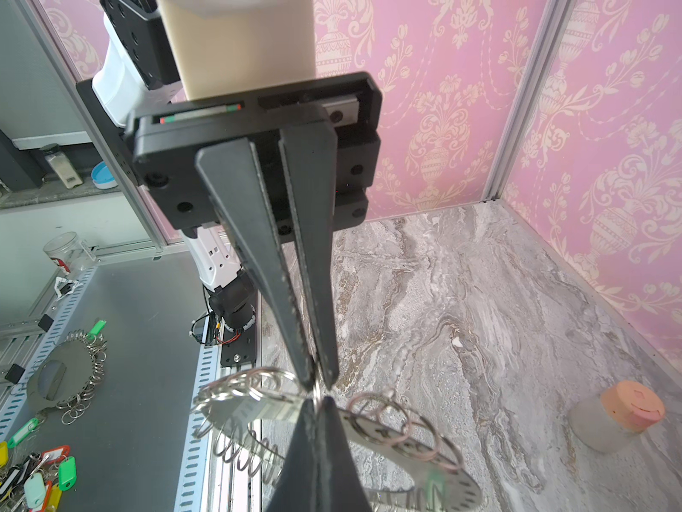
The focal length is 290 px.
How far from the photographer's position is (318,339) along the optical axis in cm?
8.9

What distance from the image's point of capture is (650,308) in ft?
1.941

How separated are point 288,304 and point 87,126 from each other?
0.775 m

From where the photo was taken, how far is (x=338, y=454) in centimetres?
7.0

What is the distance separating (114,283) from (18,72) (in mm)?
505

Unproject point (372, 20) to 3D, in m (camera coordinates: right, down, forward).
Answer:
(0.063, -0.456, 0.592)

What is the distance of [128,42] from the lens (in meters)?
0.196

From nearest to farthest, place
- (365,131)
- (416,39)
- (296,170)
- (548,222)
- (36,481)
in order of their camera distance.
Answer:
(296,170)
(365,131)
(36,481)
(416,39)
(548,222)

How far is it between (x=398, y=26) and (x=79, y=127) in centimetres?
82.8

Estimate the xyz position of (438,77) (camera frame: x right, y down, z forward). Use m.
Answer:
(0.227, -0.398, 0.694)

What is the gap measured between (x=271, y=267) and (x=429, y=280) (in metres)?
0.653

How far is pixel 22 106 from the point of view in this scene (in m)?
0.641

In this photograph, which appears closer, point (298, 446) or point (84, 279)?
point (298, 446)

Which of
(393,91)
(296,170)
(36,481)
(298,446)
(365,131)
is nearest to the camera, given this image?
(298,446)

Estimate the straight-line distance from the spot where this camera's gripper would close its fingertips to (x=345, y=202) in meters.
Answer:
0.092

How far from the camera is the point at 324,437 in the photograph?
0.076 meters

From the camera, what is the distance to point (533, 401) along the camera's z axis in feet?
1.701

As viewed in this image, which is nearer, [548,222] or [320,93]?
[320,93]

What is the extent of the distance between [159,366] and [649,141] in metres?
0.994

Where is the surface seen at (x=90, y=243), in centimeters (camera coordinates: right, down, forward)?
(-77.3, -3.6, 82.1)

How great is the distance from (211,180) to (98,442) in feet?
2.058

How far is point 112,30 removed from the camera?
0.224 metres

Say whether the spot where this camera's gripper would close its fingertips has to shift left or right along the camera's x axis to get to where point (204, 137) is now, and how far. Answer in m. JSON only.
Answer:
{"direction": "left", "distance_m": 0.038}

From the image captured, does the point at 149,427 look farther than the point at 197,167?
Yes

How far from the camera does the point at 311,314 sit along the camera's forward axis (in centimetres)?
9.1

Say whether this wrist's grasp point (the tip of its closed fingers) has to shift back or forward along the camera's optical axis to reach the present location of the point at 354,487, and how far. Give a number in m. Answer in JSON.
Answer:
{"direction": "back", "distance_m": 0.032}

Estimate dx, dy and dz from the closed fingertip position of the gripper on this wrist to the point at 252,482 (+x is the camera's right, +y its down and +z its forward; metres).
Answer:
(-0.128, 0.276, 0.341)
